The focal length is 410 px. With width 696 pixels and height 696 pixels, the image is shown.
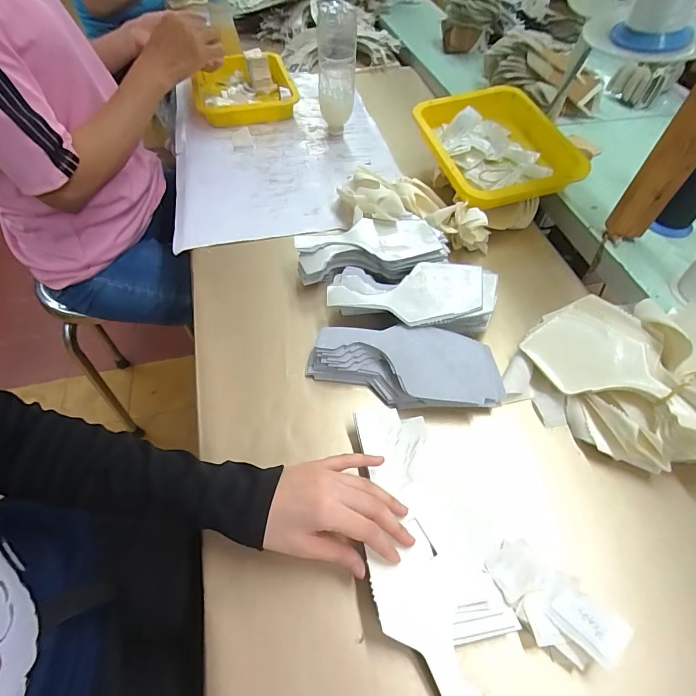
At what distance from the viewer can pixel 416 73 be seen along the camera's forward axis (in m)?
0.898

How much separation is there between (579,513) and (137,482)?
1.314ft

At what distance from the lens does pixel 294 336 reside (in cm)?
51.3

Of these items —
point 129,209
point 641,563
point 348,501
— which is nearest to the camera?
point 348,501

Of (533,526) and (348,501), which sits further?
(533,526)

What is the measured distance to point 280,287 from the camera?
565 millimetres

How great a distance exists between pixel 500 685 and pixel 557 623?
2.51 inches

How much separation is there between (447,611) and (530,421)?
0.214 m

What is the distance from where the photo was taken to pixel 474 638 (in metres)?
0.318

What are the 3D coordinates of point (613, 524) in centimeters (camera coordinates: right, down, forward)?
(25.2, 16.7, 38.6)

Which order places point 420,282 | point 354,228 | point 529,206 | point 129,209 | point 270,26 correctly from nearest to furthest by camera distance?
point 420,282
point 354,228
point 529,206
point 129,209
point 270,26

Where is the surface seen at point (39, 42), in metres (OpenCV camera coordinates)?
(-0.390, -0.387, 0.516)

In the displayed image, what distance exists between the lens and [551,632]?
317 mm

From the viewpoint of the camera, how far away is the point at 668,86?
0.777 meters

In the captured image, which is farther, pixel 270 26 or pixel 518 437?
pixel 270 26

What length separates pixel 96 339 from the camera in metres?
1.186

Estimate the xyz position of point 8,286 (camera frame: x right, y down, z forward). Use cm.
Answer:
(-112.1, -20.4, 134.4)

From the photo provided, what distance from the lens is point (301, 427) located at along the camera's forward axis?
0.437m

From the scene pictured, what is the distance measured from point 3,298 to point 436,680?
5.421ft

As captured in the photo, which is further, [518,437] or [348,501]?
[518,437]

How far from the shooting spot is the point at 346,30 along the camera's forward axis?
0.642m

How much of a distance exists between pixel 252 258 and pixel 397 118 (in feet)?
2.198

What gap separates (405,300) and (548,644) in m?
0.340
